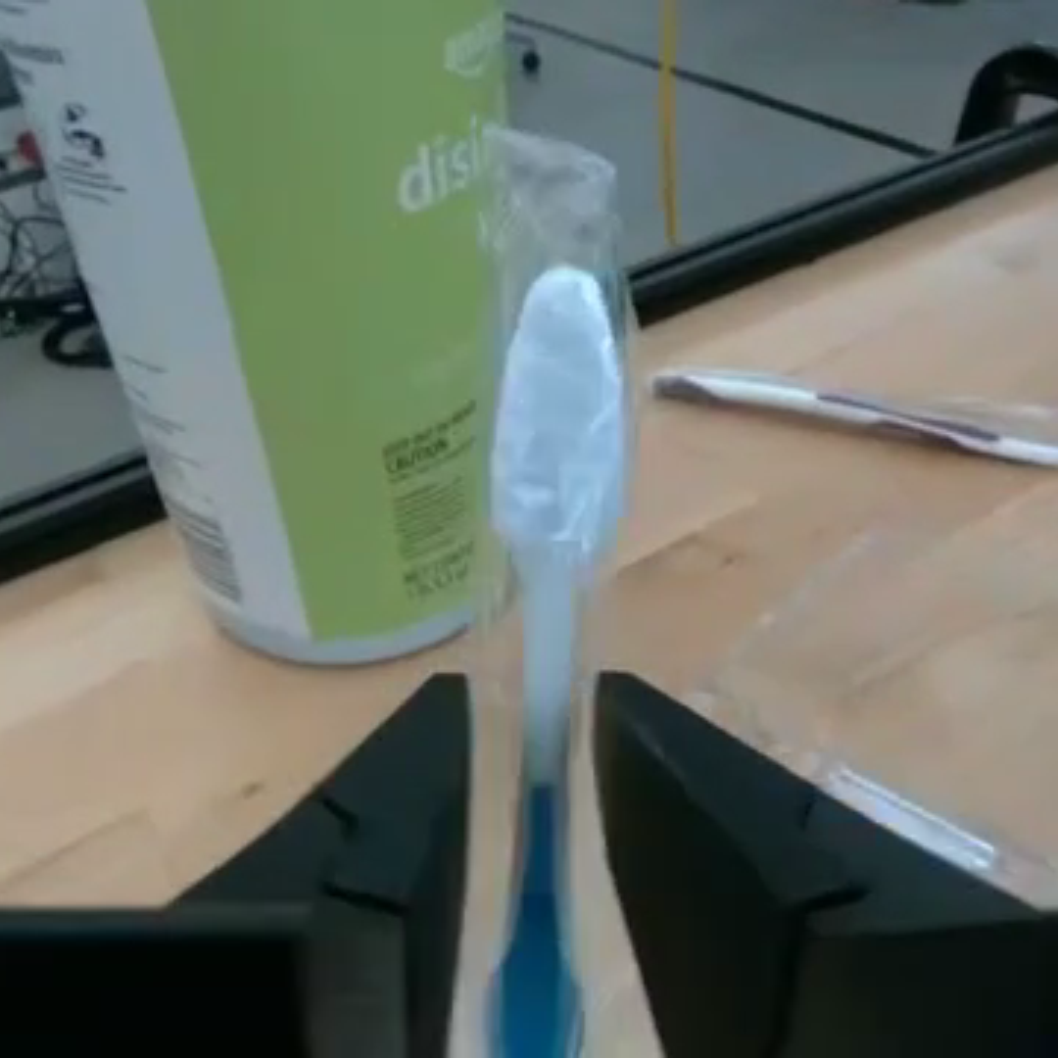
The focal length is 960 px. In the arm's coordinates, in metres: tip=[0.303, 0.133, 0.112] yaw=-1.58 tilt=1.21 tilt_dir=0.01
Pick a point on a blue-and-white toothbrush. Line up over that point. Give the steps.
Blue-and-white toothbrush: pixel (556, 504)
Where the gripper would land: (524, 704)
Error right in the image ≈ 0.004 m
Error up in the image ≈ 0.009 m
Image right, in the arm's axes = (cos(yaw), sin(yaw)) = (cos(-1.58), sin(-1.58)) = (-0.009, -1.000)
Image up, in the arm's axes = (-sin(yaw), cos(yaw)) = (1.000, -0.009)
Move = error right · image right + error up · image up = 0.004 · (-0.009, -1.000) + 0.009 · (1.000, -0.009) = (0.009, -0.004) m
New position = tip + move = (0.303, 0.133) + (0.009, -0.004) = (0.312, 0.129) m
Distance to move = √(0.009² + (-0.004)²) = 0.010 m
Lined up before the move (within 0.02 m)? 0.010 < 0.02, so yes
